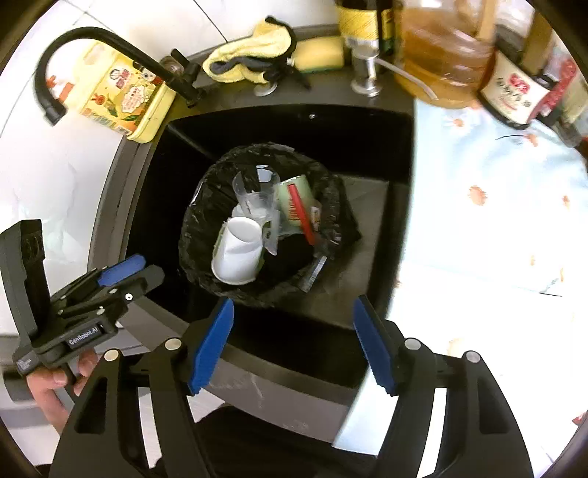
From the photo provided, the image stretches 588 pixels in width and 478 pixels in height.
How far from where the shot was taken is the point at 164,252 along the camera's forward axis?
1.297 feet

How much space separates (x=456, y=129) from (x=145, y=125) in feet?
1.53

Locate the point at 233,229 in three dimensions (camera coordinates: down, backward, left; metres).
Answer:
(-0.021, -0.318, 0.083)

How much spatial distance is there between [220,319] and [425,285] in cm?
17.5

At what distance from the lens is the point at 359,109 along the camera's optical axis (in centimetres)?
22.1

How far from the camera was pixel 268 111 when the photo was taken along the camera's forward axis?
0.27 meters

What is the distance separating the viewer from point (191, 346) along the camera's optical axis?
0.240 feet

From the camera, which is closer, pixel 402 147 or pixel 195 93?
pixel 402 147

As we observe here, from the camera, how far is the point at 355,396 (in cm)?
18.1

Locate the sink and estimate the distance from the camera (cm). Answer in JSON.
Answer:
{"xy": [397, 154], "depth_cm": 27.9}

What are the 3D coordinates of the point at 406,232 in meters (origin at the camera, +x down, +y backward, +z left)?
(-0.010, -0.187, -0.105)

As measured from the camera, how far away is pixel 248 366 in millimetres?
221

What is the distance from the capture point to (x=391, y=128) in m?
0.23

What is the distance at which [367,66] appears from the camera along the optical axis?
173 mm

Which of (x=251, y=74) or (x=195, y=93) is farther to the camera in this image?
(x=195, y=93)

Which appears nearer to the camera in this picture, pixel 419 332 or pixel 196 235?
pixel 419 332

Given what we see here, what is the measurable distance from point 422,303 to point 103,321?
0.25m

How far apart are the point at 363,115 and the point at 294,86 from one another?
0.10 metres
